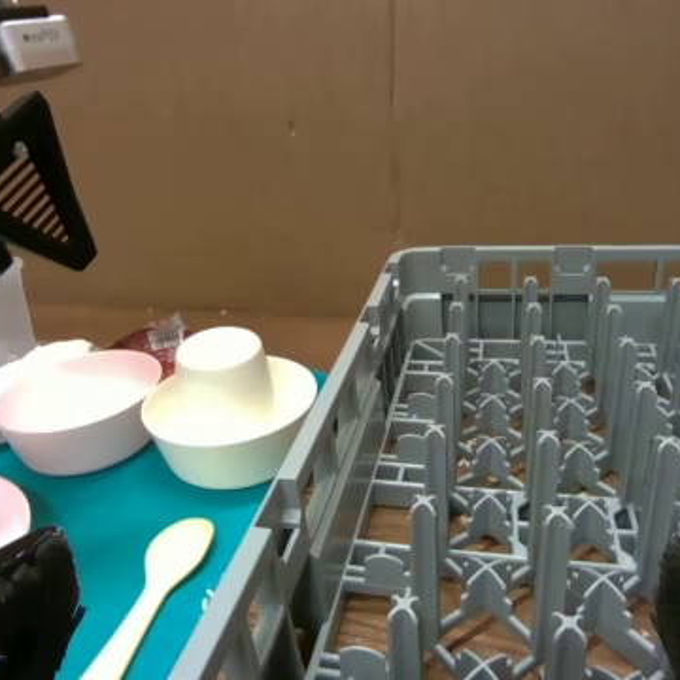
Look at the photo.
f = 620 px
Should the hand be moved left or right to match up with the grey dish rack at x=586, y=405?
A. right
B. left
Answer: A. right
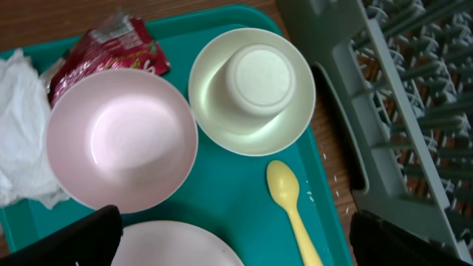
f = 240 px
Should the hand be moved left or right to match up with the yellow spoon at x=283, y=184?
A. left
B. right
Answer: B. right
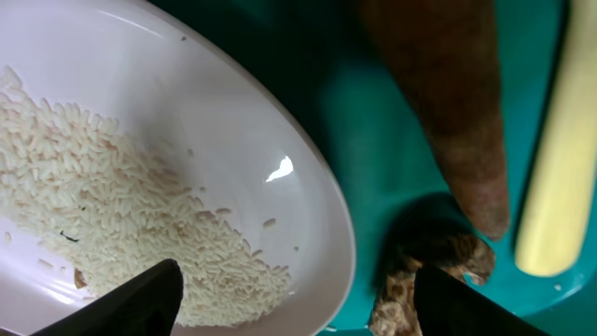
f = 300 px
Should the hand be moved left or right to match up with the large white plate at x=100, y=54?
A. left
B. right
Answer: A. left
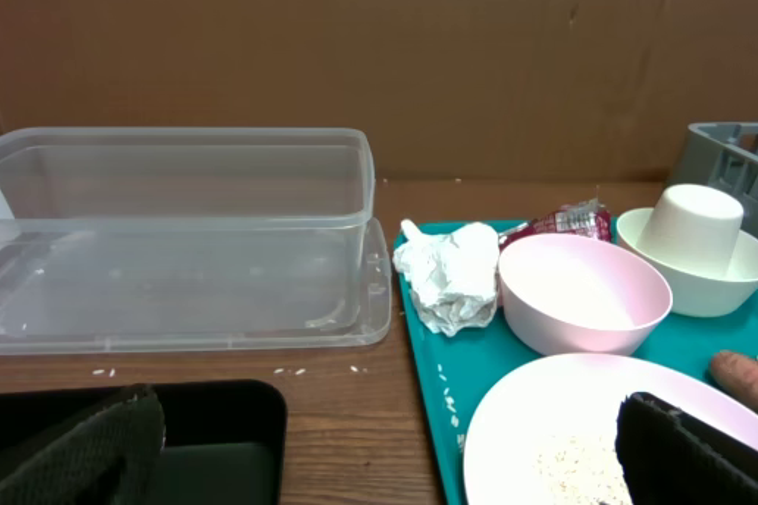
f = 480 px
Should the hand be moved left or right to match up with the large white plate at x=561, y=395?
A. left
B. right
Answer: B. right
